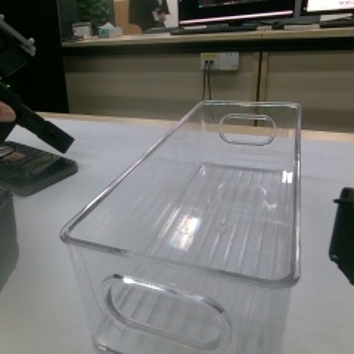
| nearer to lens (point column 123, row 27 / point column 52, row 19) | point column 52, row 19 |
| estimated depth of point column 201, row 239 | 25.5 cm |
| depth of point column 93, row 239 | 16.4 cm |
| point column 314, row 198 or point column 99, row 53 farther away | point column 99, row 53 |
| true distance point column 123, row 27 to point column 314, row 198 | 221.4 cm |
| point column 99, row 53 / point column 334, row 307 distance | 128.6 cm |
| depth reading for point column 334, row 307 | 19.9 cm |
